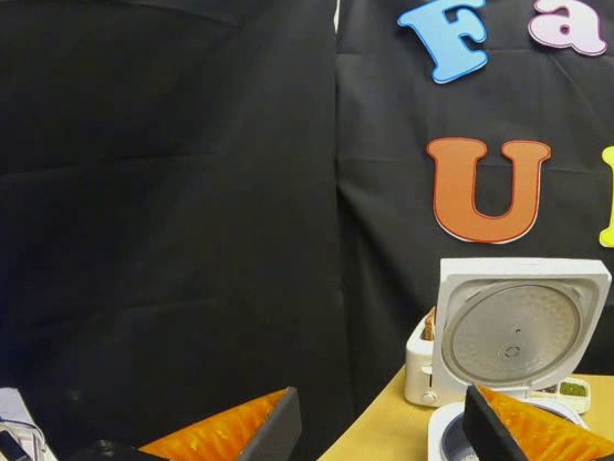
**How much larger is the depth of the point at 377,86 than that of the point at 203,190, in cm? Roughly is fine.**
20

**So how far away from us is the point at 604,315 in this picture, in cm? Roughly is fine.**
60

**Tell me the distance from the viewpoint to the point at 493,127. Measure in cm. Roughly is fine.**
75

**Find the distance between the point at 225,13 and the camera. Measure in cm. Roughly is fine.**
64

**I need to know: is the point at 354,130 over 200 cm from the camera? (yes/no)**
No

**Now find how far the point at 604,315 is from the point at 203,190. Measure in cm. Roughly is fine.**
97

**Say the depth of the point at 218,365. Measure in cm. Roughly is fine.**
71

